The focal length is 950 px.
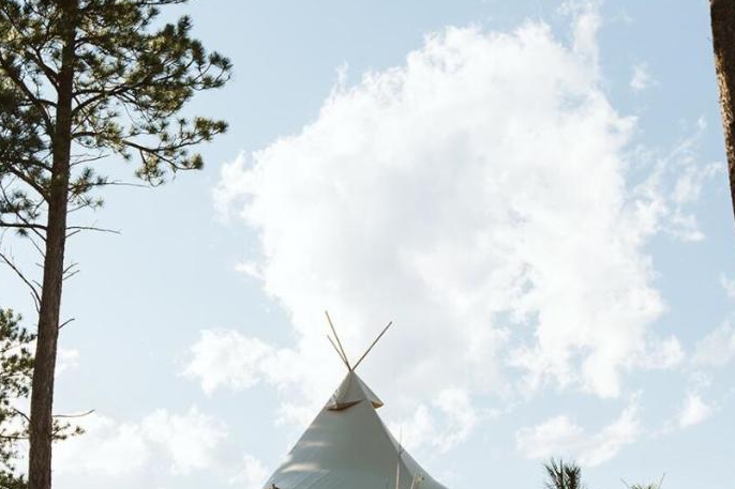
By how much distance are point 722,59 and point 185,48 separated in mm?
6862

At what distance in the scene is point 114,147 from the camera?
1268 cm

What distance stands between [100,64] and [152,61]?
0.70m

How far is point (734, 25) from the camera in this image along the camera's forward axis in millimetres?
8270

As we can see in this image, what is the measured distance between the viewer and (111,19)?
12.2 metres

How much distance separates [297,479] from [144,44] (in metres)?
7.02

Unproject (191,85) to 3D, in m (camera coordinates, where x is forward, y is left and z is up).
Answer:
(12.69, 2.37, 2.12)

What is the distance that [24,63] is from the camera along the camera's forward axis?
469 inches

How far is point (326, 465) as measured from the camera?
50.3 ft

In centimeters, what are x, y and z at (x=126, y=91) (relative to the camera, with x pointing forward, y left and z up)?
(1249, 319, 203)

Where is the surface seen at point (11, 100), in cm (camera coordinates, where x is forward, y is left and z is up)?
(1141, 436, 178)

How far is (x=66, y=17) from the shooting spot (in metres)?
11.6

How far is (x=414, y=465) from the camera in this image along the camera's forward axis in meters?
16.0

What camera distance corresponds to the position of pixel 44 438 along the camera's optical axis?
1054 cm

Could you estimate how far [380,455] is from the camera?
51.5ft
